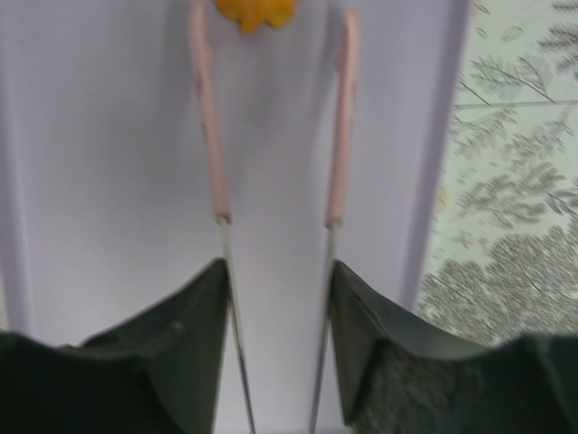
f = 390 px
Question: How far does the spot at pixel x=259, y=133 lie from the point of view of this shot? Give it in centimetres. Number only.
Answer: 19.9

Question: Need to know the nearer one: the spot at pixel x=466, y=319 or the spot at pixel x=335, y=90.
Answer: spot at pixel x=335, y=90

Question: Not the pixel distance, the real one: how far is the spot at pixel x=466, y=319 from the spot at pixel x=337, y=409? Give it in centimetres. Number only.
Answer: 10.2

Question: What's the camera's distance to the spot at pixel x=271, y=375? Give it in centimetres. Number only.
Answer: 23.7

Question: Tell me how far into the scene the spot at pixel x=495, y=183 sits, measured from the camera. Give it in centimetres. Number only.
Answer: 23.1

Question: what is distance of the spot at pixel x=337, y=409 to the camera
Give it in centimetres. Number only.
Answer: 25.2

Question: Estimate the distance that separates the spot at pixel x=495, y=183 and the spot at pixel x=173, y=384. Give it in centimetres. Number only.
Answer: 22.1

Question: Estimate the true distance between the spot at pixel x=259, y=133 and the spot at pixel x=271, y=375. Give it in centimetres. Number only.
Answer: 14.4

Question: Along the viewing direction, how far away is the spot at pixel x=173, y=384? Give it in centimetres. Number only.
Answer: 6.9

